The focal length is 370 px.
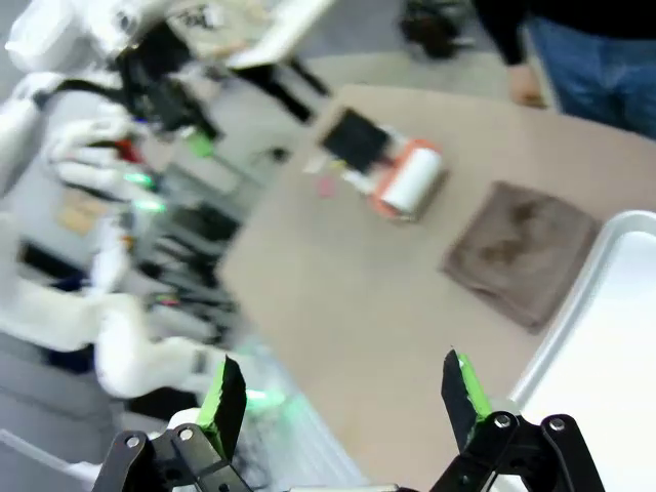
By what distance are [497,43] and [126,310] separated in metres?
0.896

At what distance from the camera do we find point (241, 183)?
305.2 cm

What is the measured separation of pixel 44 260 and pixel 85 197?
2598mm

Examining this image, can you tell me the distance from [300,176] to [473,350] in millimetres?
576

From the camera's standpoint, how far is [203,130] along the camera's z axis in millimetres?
400

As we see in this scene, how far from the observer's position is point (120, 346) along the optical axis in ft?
1.962

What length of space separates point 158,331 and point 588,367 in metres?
2.315

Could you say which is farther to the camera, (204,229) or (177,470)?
(204,229)

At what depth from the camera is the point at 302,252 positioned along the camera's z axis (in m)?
0.736

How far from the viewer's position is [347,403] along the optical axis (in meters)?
0.522

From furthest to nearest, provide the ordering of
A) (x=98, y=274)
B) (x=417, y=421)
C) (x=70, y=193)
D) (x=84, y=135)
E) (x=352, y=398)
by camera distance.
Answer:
(x=70, y=193) → (x=98, y=274) → (x=84, y=135) → (x=352, y=398) → (x=417, y=421)

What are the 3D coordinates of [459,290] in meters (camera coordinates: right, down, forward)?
(0.176, 0.049, 0.480)

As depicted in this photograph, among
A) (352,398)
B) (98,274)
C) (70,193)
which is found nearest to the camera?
(352,398)

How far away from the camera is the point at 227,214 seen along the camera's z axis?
2.268 meters

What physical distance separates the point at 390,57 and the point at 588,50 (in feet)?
7.452

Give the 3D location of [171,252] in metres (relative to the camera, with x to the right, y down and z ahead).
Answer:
(-0.963, -0.008, 2.185)

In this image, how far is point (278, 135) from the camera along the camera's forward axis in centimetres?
299.5

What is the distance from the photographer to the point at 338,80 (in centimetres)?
273.6

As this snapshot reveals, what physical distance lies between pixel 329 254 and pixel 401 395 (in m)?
0.296

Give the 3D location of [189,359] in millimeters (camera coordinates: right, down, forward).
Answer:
(-286, 217, 719)

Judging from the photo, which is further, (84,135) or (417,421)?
(84,135)

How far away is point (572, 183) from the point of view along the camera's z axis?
42.1 cm

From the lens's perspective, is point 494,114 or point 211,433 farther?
point 494,114
